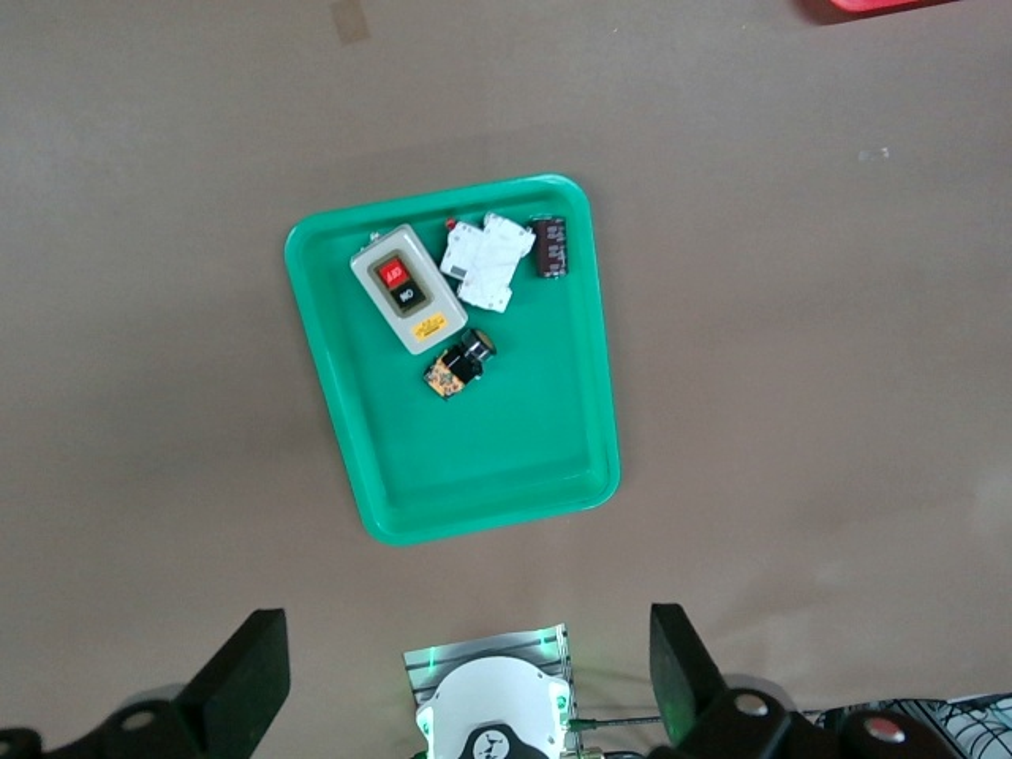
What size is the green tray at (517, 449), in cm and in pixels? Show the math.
True span ≈ 33.0 cm
Edges: (430, 193), (490, 528)
Span in the image = sqrt((490 - 430)^2 + (528 - 193)^2) = 340 px
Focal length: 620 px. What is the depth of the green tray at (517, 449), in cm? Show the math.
Depth = focal length * true span / span in the image = 620 * 33.0 / 340 = 60.2 cm
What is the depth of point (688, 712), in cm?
11.6
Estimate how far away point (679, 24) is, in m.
0.508
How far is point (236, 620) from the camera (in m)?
0.669
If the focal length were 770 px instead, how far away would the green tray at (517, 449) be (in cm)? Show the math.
Depth = focal length * true span / span in the image = 770 * 33.0 / 340 = 74.7 cm
